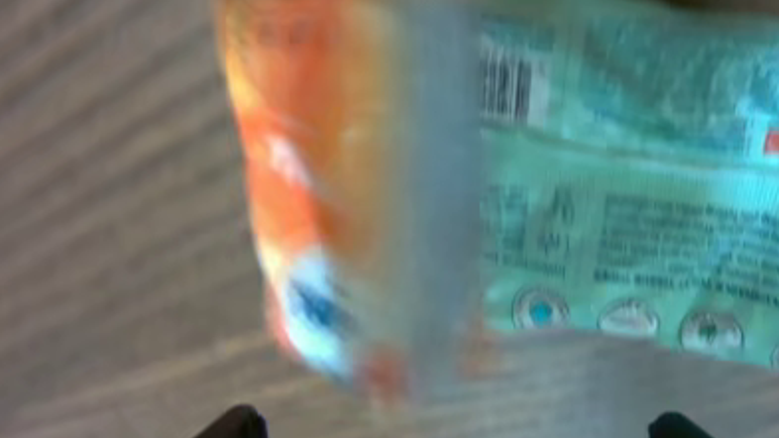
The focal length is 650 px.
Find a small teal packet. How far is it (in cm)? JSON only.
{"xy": [754, 167], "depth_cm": 11.7}
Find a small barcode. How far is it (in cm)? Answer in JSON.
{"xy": [508, 70], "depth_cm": 11.6}
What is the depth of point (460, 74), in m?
0.115
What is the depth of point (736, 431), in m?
0.175
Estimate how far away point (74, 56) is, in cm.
14.6
